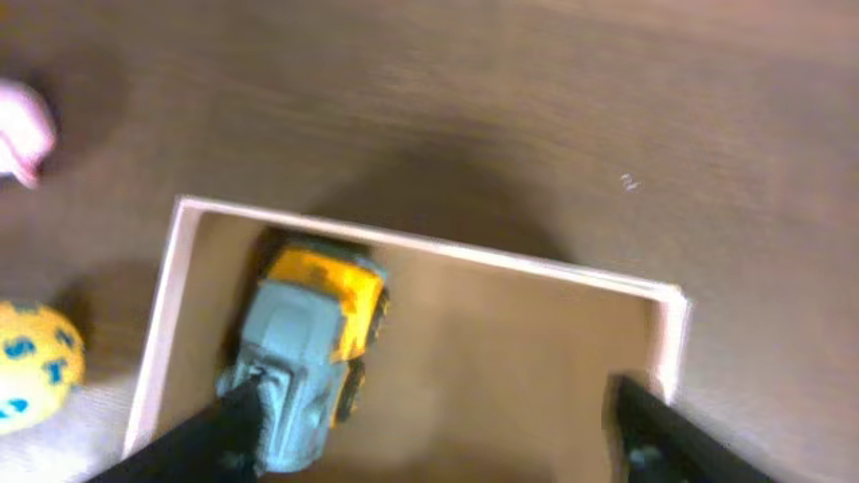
[request] Which edge of the image, left or right, should be trimmed inward to remove the truck while keeping the yellow lettered ball?
Options: left | right
[reply] right
[request] A point one quarter of the way from the yellow lettered ball toward the truck lies on which side of the yellow lettered ball, left or right?
Options: left | right
[reply] right
